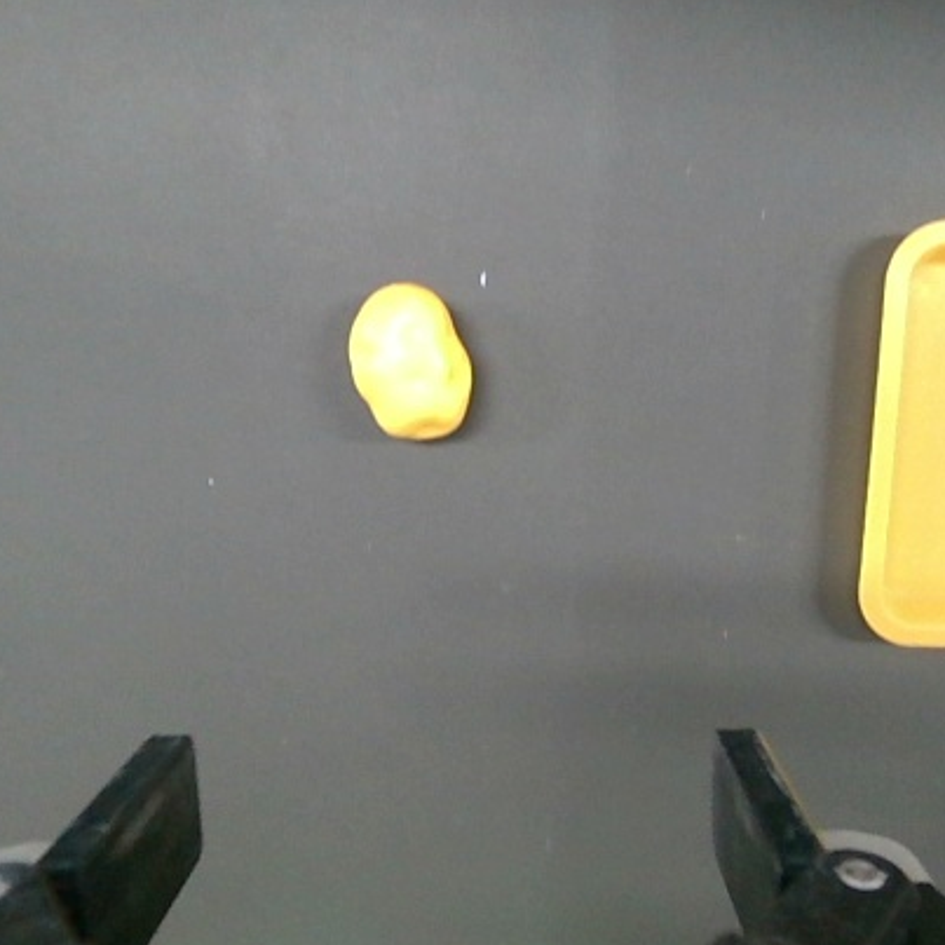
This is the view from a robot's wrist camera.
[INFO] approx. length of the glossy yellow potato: 3.7 in
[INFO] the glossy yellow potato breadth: 2.6 in
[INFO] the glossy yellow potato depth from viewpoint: 20.6 in
